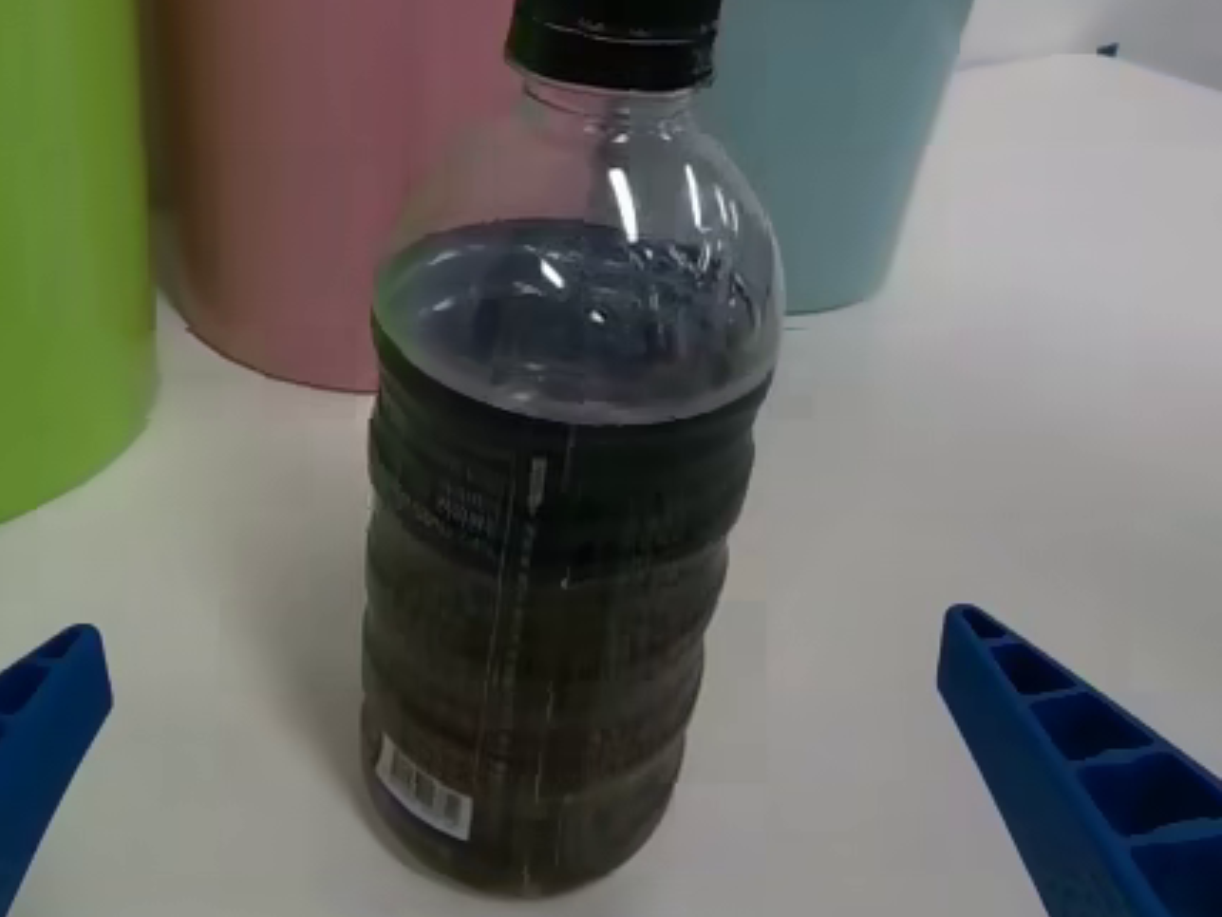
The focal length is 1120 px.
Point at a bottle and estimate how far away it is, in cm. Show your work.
Location: (576, 499)
Opposite edges: (376, 354), (753, 442)
Span in the image = √((753 - 376)² + (442 - 354)²) = 387 px
Actual span ≈ 6.3 cm
Distance from the camera = focal length × actual span / span in the image = 1120 × 6.3 / 387 = 18.2 cm
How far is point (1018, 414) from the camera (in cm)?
40.3
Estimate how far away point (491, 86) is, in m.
0.330
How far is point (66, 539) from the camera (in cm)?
30.4
